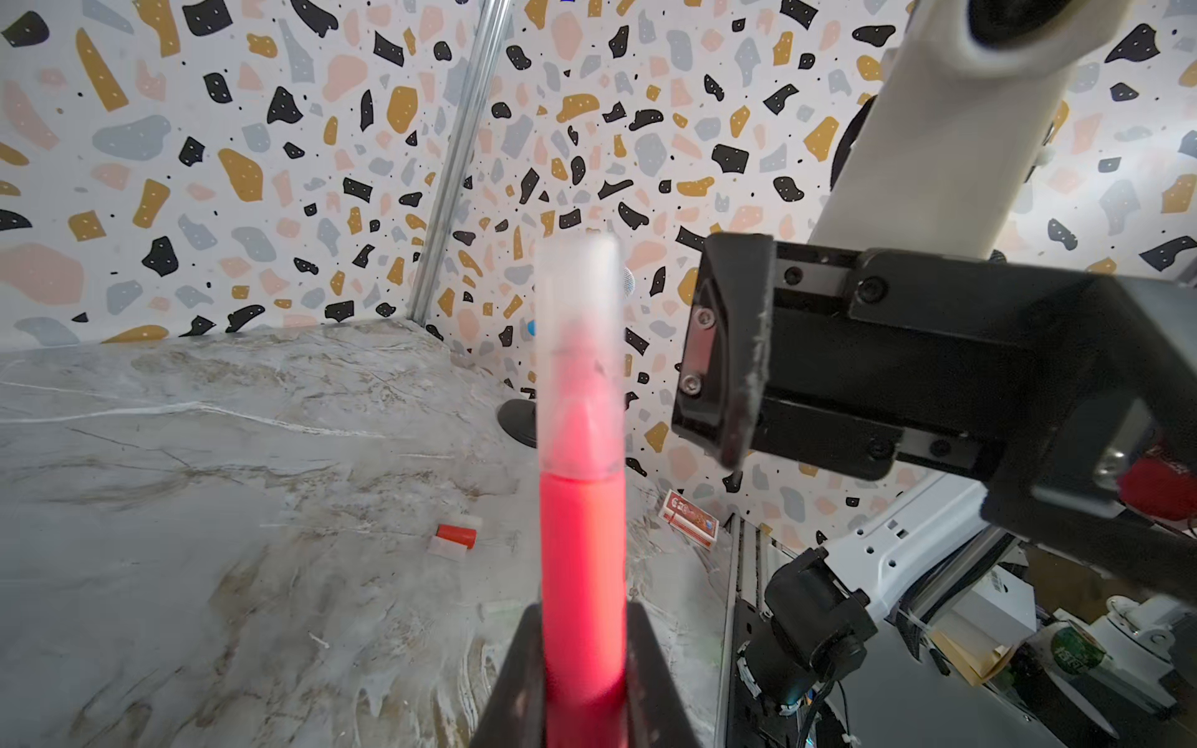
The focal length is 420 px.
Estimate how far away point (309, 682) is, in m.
0.284
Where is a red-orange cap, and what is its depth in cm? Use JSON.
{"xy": [454, 535], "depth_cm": 42.0}
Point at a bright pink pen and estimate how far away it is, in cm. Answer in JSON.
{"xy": [583, 570], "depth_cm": 7.2}
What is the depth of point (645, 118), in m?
0.663
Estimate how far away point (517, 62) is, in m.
0.700
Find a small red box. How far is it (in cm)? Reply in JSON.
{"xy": [690, 518], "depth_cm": 63.6}
